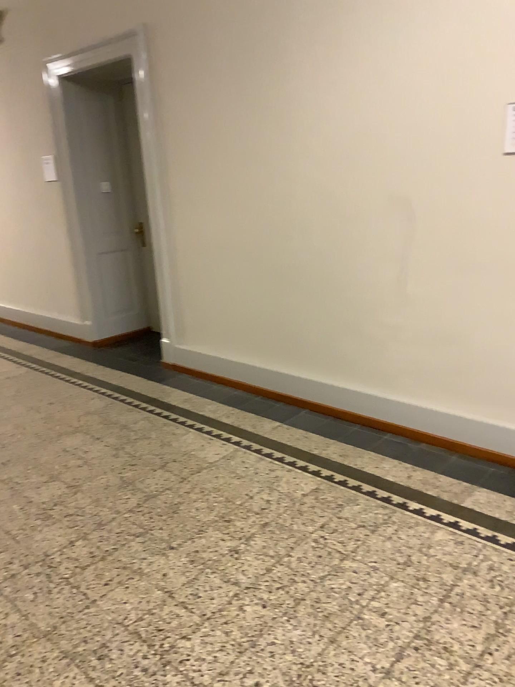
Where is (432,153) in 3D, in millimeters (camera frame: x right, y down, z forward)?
(871, -907, 2816)

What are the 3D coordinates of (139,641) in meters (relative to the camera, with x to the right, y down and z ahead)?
(-0.40, 1.04, 1.94)

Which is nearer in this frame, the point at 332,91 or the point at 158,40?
the point at 332,91

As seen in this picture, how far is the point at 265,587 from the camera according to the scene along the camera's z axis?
216 cm

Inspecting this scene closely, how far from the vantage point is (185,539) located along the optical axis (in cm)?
248

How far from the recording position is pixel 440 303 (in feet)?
9.82

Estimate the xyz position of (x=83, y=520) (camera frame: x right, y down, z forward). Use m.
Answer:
(-0.81, 0.86, 2.65)

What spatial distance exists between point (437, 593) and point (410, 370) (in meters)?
1.36

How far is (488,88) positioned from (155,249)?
2.62 m

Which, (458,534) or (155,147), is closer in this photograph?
(458,534)

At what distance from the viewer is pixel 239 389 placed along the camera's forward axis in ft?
13.4

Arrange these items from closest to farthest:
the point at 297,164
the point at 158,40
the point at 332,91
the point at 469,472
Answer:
the point at 469,472 < the point at 332,91 < the point at 297,164 < the point at 158,40

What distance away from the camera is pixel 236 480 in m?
2.94

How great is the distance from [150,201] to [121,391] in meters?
1.44

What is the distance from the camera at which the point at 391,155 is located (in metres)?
2.96

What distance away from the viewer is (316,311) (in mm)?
3551

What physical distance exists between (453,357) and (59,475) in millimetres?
2213

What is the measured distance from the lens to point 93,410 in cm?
391

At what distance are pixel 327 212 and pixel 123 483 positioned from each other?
189 cm

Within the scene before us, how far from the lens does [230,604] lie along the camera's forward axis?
2092 mm

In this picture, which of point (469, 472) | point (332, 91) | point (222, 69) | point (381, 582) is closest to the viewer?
point (381, 582)

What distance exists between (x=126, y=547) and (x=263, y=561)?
60cm

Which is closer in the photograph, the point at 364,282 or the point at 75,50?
the point at 364,282
